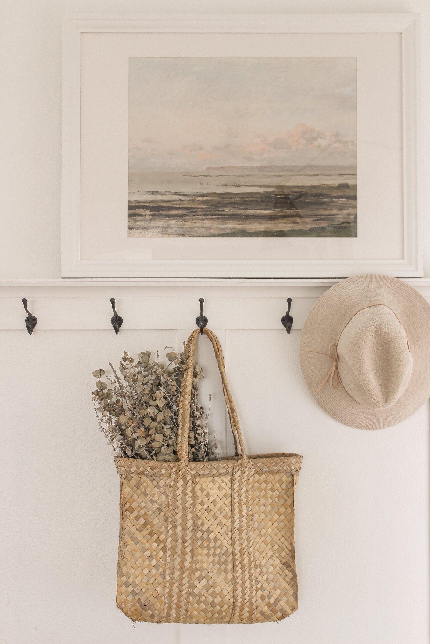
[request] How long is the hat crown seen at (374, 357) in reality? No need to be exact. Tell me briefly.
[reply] It's 0.21 m long.
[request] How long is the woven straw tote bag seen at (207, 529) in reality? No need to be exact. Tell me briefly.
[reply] It's 0.63 m long.
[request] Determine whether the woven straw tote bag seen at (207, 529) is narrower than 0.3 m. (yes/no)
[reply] No.
